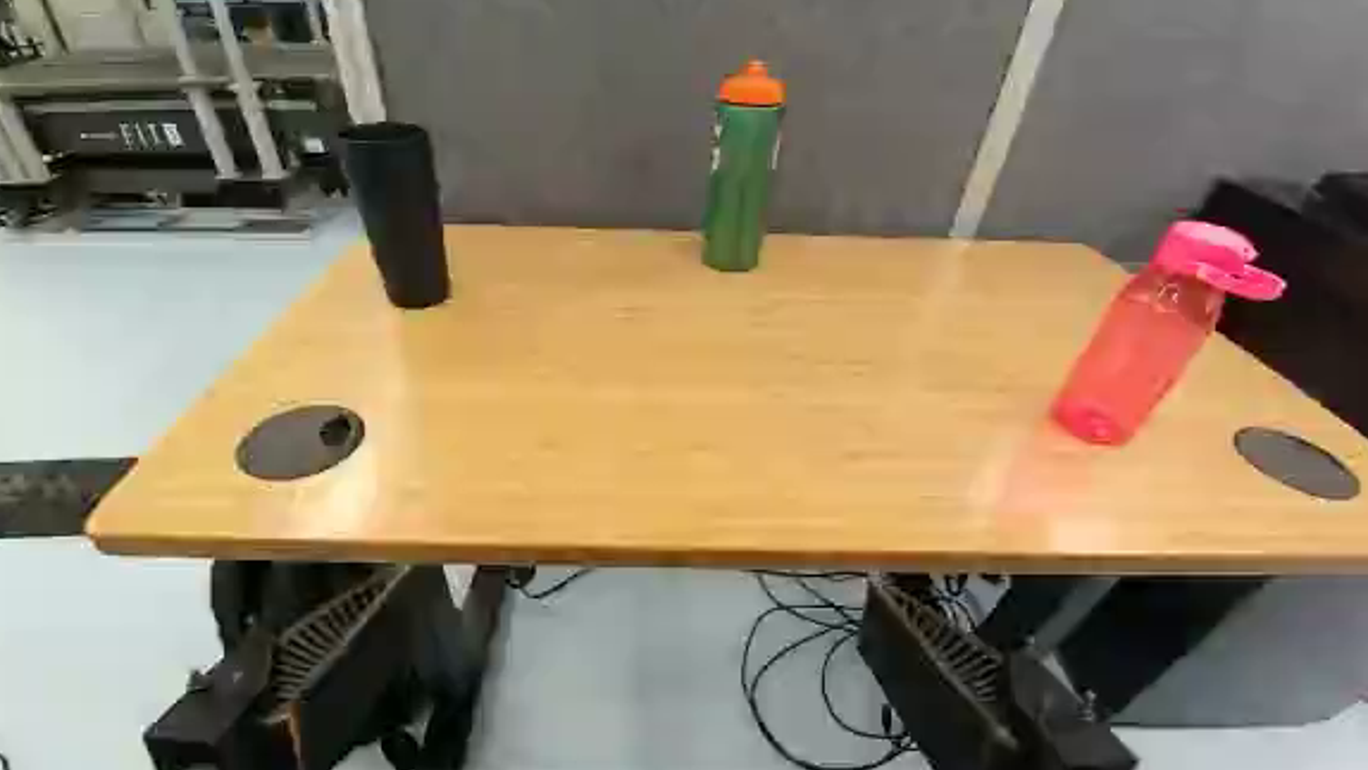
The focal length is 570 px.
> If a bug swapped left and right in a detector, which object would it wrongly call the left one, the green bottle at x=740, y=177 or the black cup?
the green bottle
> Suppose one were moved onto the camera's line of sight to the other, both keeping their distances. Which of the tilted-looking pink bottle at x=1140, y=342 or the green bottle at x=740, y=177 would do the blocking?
the tilted-looking pink bottle
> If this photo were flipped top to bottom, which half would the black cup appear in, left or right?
left
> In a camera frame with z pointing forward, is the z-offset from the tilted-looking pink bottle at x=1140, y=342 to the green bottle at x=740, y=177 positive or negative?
positive
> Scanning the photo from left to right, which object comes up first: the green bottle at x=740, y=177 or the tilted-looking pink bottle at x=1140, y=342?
the green bottle
